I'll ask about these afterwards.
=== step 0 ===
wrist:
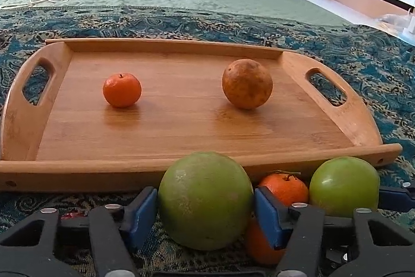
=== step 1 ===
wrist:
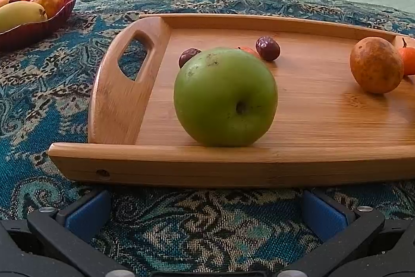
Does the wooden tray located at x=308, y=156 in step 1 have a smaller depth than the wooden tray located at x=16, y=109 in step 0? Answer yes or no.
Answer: Yes
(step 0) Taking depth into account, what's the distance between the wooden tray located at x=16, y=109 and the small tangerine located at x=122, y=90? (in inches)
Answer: 3.9 inches
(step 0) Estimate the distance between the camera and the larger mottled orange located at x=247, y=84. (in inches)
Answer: 11.0 inches
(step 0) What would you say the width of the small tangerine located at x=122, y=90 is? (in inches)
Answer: 1.4 inches
